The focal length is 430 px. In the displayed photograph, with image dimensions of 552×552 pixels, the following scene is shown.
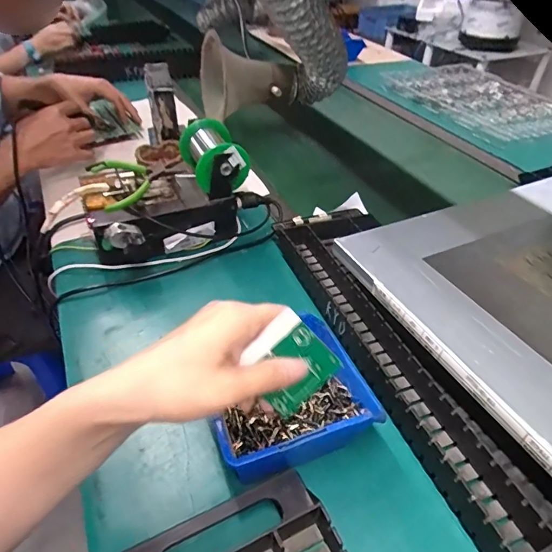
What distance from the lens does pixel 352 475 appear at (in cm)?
35.1

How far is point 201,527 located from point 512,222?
49.6 cm

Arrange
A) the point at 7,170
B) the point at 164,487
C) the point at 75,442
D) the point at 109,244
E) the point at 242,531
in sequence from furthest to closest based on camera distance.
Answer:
1. the point at 7,170
2. the point at 109,244
3. the point at 164,487
4. the point at 242,531
5. the point at 75,442

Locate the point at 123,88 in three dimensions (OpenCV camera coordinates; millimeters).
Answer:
(-391, -481, 1108)

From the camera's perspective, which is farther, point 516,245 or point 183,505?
point 516,245

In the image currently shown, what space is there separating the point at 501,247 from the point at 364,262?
16.9 cm

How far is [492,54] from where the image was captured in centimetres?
243.3

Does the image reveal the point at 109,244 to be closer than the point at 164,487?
No

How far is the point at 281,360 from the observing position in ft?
0.872

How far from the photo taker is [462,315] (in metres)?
0.417

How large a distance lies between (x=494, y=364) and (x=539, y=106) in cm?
89.5

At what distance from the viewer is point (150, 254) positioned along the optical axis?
0.541 meters

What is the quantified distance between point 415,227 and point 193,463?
14.35 inches

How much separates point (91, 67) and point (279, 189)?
1.079 m

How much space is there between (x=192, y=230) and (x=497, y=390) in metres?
0.384

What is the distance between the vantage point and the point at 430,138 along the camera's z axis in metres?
0.925

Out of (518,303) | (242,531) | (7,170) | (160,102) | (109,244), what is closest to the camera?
(242,531)

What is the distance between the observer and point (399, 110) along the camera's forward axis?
41.23 inches

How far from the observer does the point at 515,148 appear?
849 mm

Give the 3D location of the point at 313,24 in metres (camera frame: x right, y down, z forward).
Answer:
(0.058, -0.386, 0.664)

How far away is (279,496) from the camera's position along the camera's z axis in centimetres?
32.1

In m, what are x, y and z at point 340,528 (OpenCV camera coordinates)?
(0.048, 0.189, 0.323)

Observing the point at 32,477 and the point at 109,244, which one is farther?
the point at 109,244
